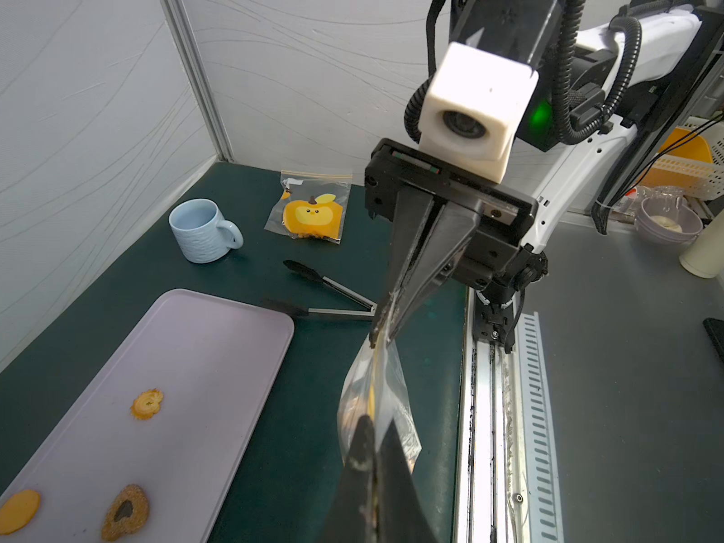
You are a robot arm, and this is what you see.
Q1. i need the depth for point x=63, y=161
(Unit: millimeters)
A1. 544 millimeters

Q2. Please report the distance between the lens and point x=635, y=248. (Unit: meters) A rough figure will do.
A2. 0.65 meters

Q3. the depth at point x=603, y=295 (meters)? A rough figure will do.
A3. 0.58 meters

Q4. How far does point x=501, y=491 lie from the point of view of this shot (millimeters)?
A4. 405 millimeters

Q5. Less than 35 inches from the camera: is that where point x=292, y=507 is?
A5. yes

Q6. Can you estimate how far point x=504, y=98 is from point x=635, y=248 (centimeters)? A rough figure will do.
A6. 78 centimeters

